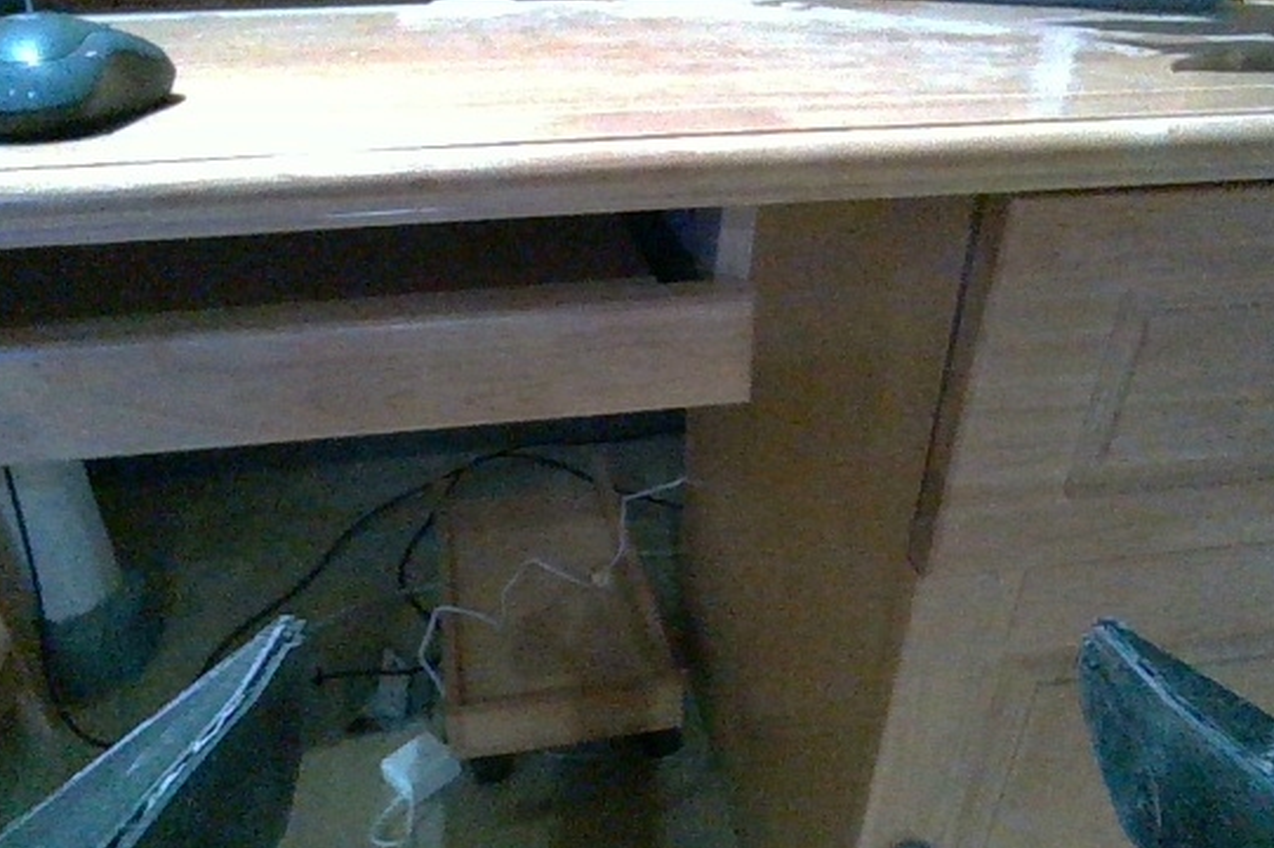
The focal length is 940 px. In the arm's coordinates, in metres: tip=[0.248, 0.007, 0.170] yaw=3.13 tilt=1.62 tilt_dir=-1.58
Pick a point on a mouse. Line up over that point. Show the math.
Mouse: pixel (31, 78)
Going straight down, the gripper lands at: (683, 722)
Gap right in the picture ≈ -0.207 m
Gap up in the picture ≈ 0.262 m
Picture right, in the arm's axes = (cos(yaw), sin(yaw)) = (cos(3.13), sin(3.13)) = (-1.000, 0.012)
Picture up, in the arm's axes = (-sin(yaw), cos(yaw)) = (-0.012, -1.000)
Move = gap right × picture right + gap up × picture up = -0.207 × (-1.000, 0.012) + 0.262 × (-0.012, -1.000) = (0.204, -0.264) m
Goal = tip + move = (0.248, 0.007) + (0.204, -0.264) = (0.452, -0.257) m
Distance to move = √(0.204² + (-0.264)²) = 0.334 m
Lined up before moving (within 0.02 m)? 0.334 ≥ 0.02, so no
